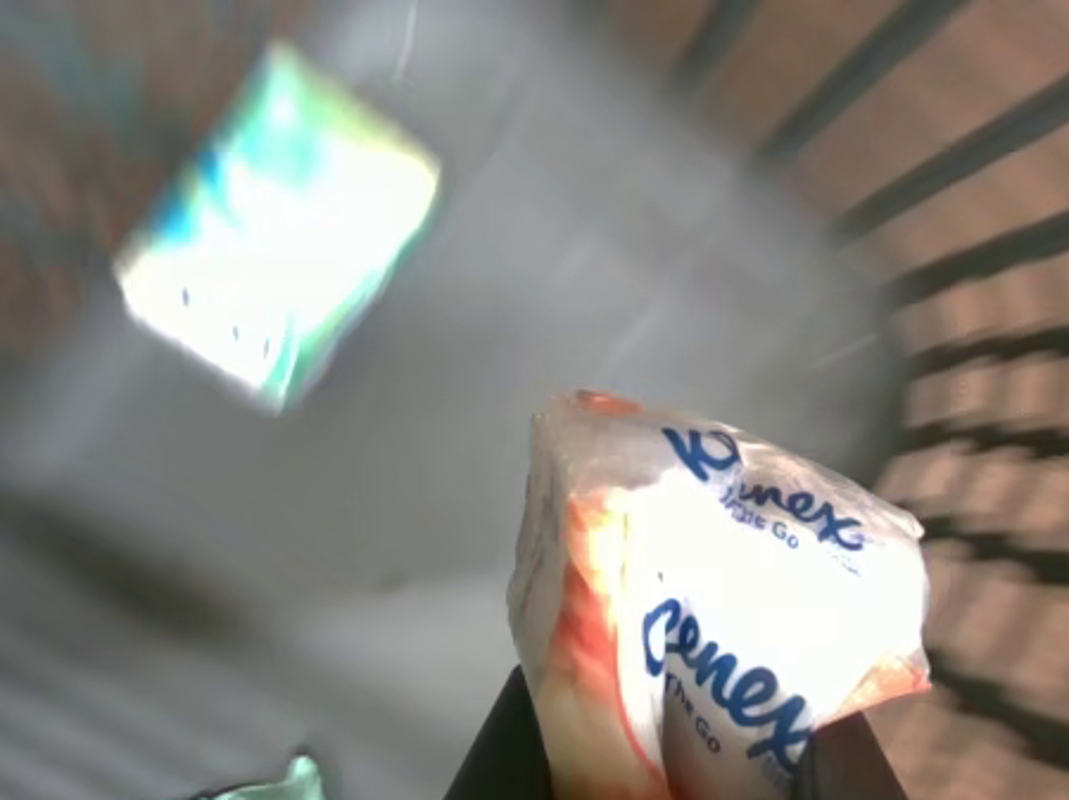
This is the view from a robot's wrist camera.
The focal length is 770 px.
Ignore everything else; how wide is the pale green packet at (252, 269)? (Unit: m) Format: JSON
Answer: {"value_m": 0.063}
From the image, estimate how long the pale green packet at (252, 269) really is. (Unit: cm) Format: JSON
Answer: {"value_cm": 9.7}
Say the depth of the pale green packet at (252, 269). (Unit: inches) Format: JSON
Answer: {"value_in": 8.6}
